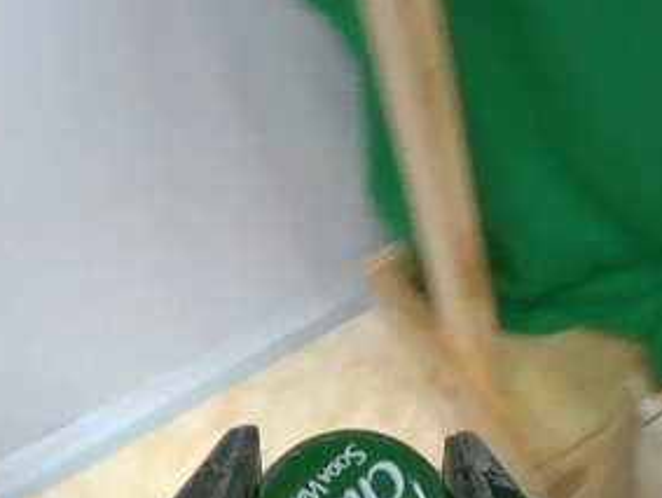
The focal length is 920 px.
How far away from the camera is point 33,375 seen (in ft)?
2.172

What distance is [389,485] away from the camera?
0.374 feet

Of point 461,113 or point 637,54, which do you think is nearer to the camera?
point 637,54

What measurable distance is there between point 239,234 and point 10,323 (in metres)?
0.171

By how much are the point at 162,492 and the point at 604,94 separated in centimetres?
40.3

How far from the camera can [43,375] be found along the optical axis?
26.19 inches

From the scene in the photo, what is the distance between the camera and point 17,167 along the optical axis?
569 mm

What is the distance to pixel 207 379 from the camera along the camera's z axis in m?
0.710

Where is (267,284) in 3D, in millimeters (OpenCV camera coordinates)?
(-49, 28, 712)

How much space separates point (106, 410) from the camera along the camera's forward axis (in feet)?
2.307

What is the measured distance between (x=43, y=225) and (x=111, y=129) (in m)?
0.078

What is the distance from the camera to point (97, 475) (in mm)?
671

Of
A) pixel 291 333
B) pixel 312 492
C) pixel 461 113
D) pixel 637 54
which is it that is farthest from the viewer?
pixel 291 333

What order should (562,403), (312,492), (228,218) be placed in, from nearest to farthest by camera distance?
(312,492) < (562,403) < (228,218)

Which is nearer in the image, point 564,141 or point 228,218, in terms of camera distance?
point 564,141

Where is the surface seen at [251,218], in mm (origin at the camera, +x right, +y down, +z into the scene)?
(-57, -21, 669)

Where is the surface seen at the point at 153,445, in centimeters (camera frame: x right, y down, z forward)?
(-13.3, 14.8, 67.9)

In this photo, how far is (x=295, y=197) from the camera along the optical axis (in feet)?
2.222

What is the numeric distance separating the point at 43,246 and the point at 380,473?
0.528 metres

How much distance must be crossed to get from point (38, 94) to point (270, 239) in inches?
8.10

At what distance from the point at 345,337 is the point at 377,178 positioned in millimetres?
179

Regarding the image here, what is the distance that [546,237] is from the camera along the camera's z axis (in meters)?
0.599

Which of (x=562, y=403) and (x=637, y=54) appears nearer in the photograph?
(x=637, y=54)
